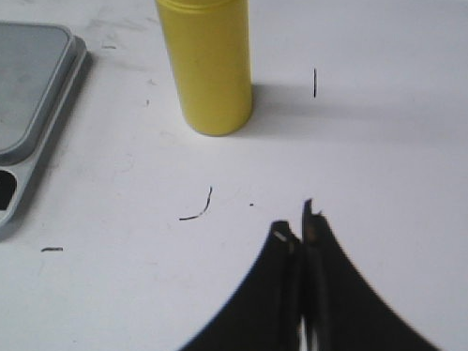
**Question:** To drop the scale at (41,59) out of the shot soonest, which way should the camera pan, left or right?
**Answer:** right

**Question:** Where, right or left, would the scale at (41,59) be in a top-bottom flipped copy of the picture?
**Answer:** left

